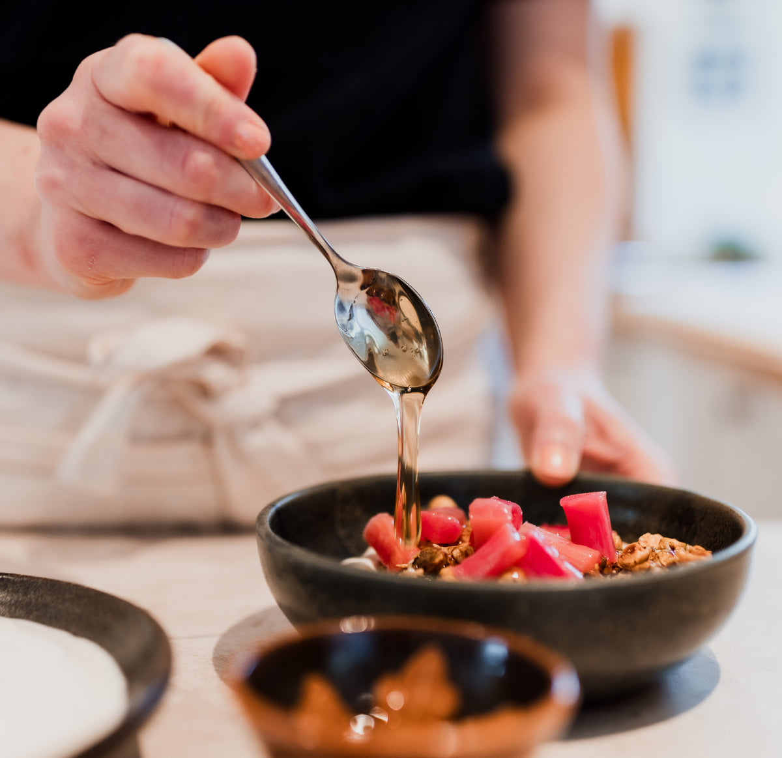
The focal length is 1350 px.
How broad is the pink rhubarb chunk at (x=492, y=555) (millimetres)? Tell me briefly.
It's about 13 mm across.
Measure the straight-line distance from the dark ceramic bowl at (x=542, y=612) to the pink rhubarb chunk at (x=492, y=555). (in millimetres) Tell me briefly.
My estimate is 59 mm.
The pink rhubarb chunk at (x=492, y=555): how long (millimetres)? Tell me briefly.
Roughly 29 mm.
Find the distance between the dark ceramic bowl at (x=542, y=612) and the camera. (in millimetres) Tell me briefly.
428 mm from the camera.
